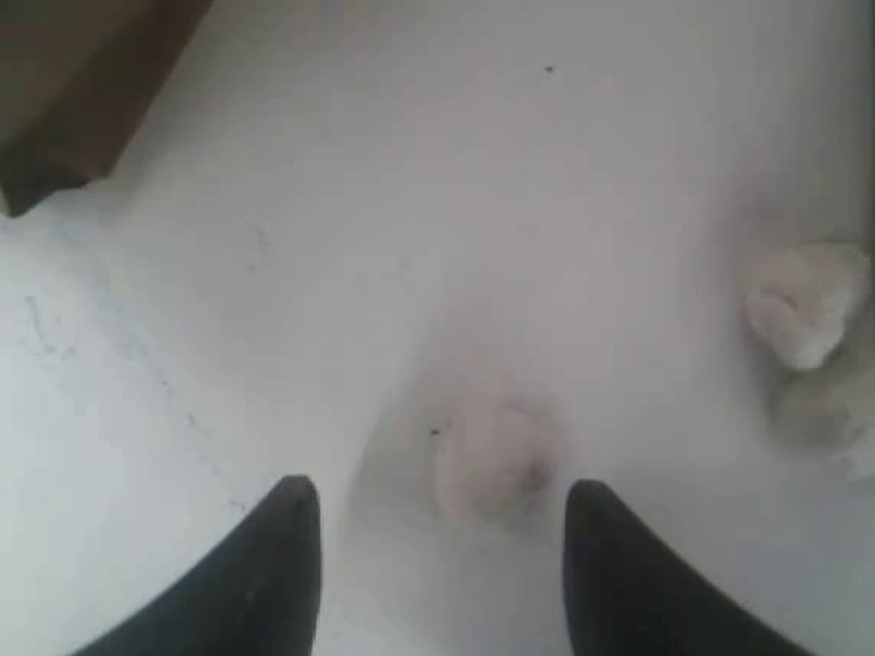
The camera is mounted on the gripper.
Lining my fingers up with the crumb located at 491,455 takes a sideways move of 1.0 centimetres to the right.
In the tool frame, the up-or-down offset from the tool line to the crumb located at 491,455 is 0.5 centimetres up.
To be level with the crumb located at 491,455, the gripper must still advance 1.6 centimetres.
